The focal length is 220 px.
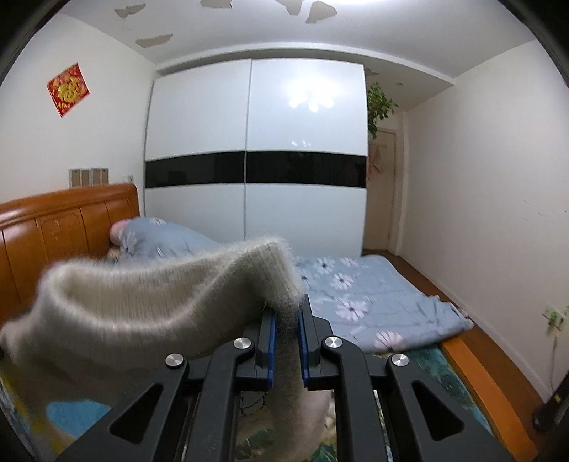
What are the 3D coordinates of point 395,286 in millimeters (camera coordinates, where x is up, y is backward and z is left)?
(-226, -1038, -594)

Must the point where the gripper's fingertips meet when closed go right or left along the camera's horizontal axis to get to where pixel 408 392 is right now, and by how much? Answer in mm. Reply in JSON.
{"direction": "right", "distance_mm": 37}

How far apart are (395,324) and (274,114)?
5.767 ft

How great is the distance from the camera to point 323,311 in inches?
34.13

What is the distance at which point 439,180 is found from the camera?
2.073 meters

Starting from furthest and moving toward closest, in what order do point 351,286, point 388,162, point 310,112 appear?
point 388,162
point 310,112
point 351,286

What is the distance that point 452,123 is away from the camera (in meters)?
1.589

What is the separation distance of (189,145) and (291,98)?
3.307ft

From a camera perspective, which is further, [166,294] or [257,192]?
[257,192]

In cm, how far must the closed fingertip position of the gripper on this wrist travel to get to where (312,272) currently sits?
122.1

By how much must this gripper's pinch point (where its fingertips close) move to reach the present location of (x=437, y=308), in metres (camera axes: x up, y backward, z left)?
(-0.241, -0.607, -0.662)

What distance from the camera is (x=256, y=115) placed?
1.631 metres

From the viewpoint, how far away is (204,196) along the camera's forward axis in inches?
72.41

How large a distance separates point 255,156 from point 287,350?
1.838m

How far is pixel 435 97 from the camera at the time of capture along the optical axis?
69.08 inches

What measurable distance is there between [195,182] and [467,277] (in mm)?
2807

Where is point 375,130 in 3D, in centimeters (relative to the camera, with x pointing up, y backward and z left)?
(113.0, -180.7, -90.3)

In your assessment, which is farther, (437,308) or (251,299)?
(437,308)

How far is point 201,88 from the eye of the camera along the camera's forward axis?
155.4 centimetres

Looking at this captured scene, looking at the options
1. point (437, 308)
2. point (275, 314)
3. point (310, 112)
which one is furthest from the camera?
point (310, 112)

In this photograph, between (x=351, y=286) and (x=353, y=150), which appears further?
(x=353, y=150)

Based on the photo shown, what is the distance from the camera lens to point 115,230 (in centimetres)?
119.4

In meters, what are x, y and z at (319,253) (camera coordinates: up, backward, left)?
(-0.082, -1.908, -0.319)

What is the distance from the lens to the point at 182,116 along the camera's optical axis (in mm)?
1638

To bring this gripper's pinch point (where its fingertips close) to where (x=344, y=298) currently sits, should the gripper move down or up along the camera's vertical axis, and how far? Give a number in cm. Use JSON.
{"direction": "down", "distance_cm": 21.8}

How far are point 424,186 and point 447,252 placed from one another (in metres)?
0.972

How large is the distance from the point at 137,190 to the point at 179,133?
26.03 inches
